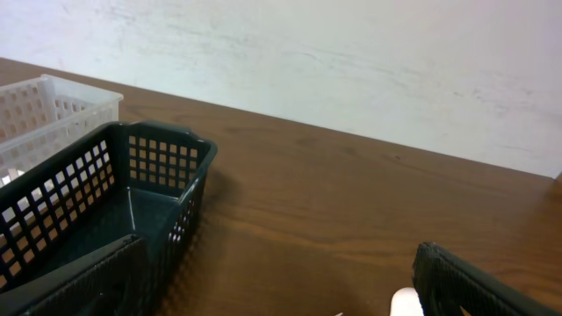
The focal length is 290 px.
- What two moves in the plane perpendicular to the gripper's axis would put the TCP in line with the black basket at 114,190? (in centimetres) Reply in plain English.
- Shift 19.9 cm to the left and 10.7 cm down.
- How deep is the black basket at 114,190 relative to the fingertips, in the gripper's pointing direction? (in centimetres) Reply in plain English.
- Roughly 22.0 cm ahead of the tips.
